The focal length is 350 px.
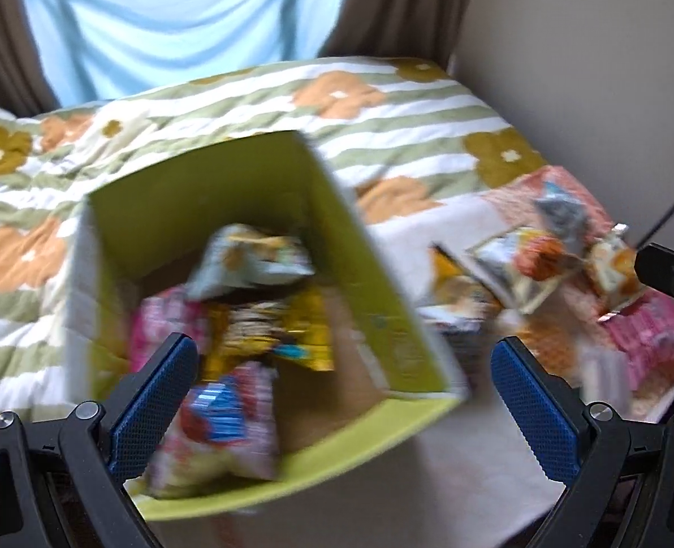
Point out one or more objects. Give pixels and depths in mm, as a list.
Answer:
- pink bag (159, 328): 294 mm
- gold bag (278, 334): 311 mm
- pale green bag (255, 260): 326 mm
- yellow-green cardboard box (380, 311): 286 mm

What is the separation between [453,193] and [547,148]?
505mm

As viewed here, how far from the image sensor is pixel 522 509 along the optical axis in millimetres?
243

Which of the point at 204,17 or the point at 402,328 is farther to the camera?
the point at 204,17

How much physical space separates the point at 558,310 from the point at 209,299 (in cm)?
42.1

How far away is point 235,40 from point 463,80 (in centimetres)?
95.1

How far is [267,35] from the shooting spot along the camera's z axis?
1.142 metres

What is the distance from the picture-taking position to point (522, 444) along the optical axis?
287 mm

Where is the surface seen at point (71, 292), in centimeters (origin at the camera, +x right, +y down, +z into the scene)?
(-22.9, 2.2, 23.7)

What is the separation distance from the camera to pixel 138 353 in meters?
0.294

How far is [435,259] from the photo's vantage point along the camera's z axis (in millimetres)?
358

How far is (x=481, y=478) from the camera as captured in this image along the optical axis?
0.270m

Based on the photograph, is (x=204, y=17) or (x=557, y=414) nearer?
(x=557, y=414)

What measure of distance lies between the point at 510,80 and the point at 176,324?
127.2cm

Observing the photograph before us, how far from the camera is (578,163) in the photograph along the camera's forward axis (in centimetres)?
84.9

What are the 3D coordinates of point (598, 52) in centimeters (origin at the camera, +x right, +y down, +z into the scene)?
(74.2, -60.5, 62.0)

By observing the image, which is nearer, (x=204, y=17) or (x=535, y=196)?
(x=535, y=196)

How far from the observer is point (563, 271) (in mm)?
356
